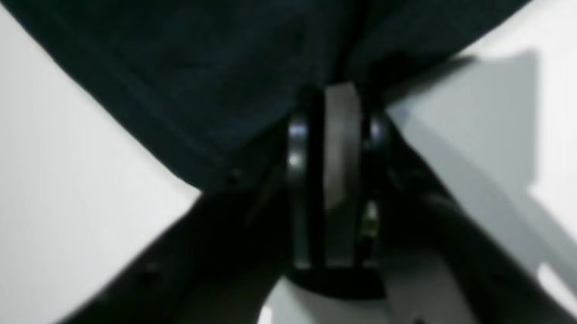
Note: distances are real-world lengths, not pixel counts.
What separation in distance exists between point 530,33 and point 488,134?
0.093 ft

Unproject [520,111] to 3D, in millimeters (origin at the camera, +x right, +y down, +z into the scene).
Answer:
(62, -13, 105)

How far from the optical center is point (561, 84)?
9.9 cm

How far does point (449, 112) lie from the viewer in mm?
113

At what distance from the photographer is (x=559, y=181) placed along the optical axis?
10.3 cm

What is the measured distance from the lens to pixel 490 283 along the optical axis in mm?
60

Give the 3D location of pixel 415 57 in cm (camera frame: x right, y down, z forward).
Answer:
(3.5, -2.9, 11.2)

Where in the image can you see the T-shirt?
(235, 1)

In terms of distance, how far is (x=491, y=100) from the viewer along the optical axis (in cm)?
10.8

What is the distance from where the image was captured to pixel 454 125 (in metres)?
0.11

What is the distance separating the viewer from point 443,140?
0.12 meters

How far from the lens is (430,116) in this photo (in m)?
0.12
